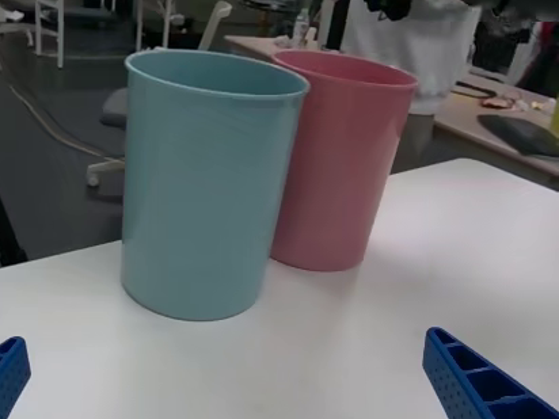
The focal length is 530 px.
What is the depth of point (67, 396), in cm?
35.5
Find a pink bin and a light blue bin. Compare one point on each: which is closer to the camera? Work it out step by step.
Pink bin: pixel (349, 133), depth: about 47.9 cm
Light blue bin: pixel (206, 163), depth: about 37.9 cm
Depths: 37.9 < 47.9
Answer: light blue bin
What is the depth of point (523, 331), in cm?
51.4
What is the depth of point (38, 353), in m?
0.386
